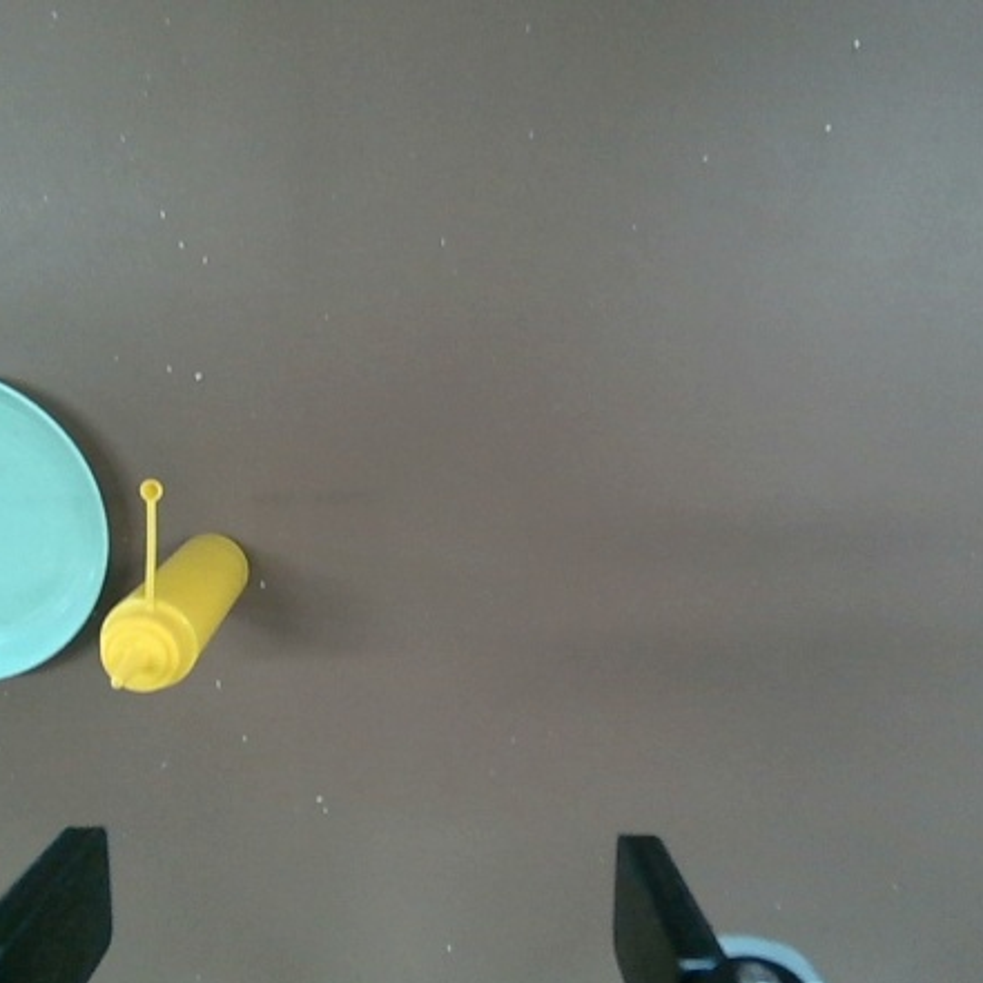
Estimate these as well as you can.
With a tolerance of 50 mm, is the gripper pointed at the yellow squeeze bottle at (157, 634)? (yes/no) No.
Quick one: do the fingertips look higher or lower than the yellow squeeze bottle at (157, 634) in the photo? Lower.
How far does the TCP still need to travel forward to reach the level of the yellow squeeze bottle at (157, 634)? Approx. 0.247 m.
